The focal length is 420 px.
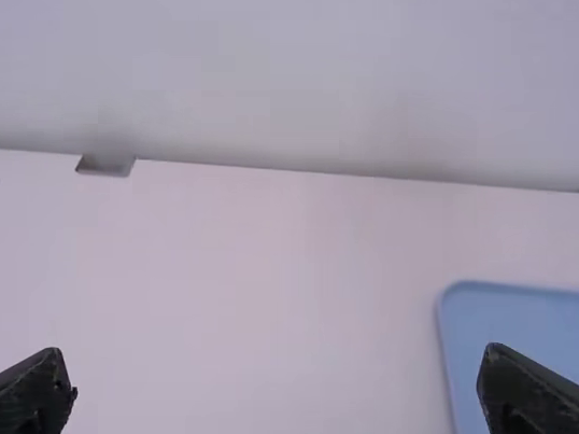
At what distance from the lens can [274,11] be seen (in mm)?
381

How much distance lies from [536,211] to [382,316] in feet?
0.759

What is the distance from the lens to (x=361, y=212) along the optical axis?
0.459 metres

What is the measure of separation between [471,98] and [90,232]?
1.355 feet

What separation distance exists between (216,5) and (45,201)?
274 mm

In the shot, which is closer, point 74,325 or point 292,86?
point 74,325

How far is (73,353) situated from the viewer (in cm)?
34.0

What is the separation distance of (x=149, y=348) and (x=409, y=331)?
0.732 feet

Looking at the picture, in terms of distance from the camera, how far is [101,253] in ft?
1.336

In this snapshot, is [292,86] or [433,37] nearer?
[433,37]

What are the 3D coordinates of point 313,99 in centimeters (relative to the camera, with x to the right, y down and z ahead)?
(2.5, -12.5, 44.9)

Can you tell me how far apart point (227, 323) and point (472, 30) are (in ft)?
1.121

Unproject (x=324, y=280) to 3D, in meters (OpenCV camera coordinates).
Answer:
(0.033, 0.060, 0.401)

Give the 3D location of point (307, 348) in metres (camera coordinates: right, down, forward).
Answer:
(0.015, 0.111, 0.357)

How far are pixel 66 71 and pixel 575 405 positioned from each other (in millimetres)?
505

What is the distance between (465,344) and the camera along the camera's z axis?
36.1cm

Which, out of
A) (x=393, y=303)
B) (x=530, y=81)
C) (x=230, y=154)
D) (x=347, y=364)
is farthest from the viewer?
(x=230, y=154)

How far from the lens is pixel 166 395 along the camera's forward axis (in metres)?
0.324

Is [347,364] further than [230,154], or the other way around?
[230,154]

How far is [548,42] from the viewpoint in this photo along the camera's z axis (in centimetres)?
38.9

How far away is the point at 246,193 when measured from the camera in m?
0.470

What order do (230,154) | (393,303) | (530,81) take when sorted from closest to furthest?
(393,303)
(530,81)
(230,154)

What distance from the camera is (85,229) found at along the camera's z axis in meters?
0.425
